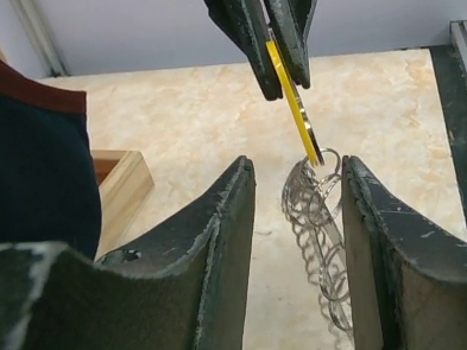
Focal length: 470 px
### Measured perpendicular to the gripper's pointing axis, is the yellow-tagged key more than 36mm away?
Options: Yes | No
No

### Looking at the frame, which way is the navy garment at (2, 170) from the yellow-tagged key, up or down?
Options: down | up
down

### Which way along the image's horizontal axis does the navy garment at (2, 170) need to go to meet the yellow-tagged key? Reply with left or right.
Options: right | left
right

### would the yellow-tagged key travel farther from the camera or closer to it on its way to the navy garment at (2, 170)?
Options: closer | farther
farther

